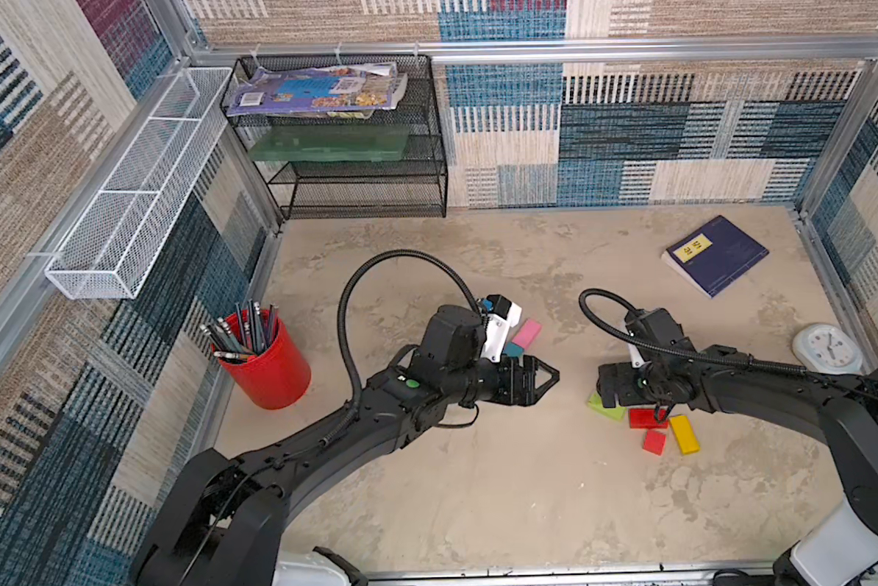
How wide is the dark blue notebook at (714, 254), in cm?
18.0
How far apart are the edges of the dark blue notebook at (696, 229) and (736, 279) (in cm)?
13.2
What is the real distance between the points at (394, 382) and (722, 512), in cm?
54.7
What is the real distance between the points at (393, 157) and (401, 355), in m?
0.41
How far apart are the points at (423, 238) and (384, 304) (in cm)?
17.7
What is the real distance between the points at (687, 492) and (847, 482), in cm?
39.5
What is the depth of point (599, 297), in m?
0.84
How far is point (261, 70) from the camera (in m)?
0.93
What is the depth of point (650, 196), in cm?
125.9
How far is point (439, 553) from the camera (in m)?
0.80
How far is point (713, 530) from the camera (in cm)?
82.3
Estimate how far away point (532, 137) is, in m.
1.13
